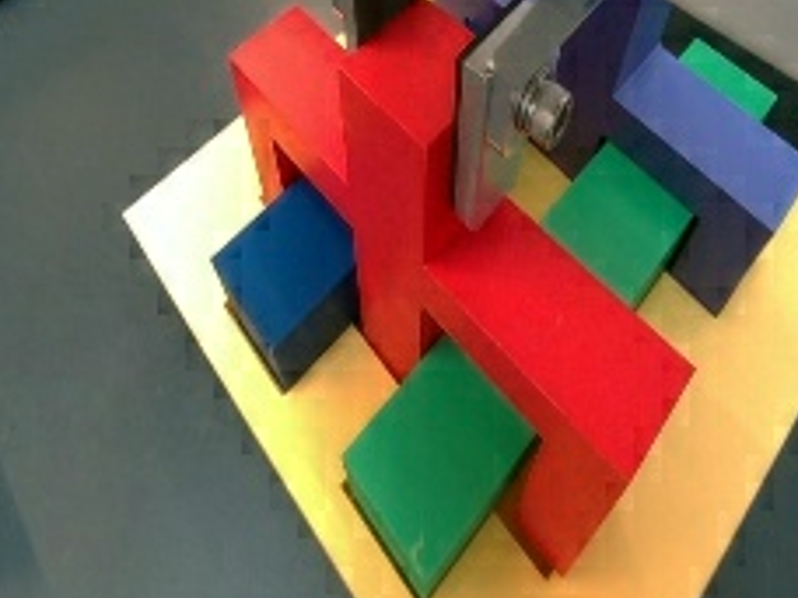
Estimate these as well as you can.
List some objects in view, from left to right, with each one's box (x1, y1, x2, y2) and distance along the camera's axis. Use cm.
blue block: [214, 182, 357, 392]; 18.7 cm
green block: [542, 143, 693, 308]; 19.4 cm
green block: [679, 38, 777, 122]; 22.1 cm

